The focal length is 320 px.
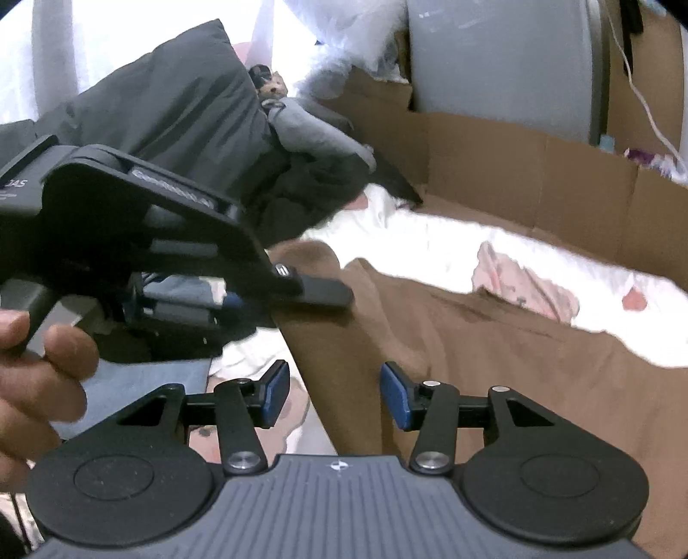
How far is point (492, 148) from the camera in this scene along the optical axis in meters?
0.606

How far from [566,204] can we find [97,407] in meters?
0.852

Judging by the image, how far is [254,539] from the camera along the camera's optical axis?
0.116ft

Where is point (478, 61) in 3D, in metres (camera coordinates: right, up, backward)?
(0.304, 0.514, -0.531)

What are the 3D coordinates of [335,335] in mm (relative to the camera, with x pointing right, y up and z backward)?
(-4, -22, -160)

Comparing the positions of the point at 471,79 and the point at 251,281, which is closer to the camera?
the point at 251,281

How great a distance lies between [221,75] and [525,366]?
0.758m

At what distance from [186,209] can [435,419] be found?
10.1cm

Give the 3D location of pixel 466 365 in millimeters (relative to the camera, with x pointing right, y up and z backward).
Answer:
(135, -82, -324)

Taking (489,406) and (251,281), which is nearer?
(489,406)

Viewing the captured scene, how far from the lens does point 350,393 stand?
158 millimetres

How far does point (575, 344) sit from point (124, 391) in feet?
1.753

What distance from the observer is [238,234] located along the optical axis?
0.111 meters

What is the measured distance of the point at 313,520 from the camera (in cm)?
4.1

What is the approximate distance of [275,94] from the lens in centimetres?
67.7

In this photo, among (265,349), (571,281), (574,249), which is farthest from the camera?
(574,249)

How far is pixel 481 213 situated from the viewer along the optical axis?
69.0 centimetres

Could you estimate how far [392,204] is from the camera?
63.3 cm

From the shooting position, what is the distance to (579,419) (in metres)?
0.233

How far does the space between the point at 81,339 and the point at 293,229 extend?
0.484 meters

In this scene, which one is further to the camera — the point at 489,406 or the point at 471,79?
the point at 471,79

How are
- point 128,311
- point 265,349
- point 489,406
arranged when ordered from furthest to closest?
point 265,349 > point 128,311 > point 489,406

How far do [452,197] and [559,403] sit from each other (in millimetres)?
605
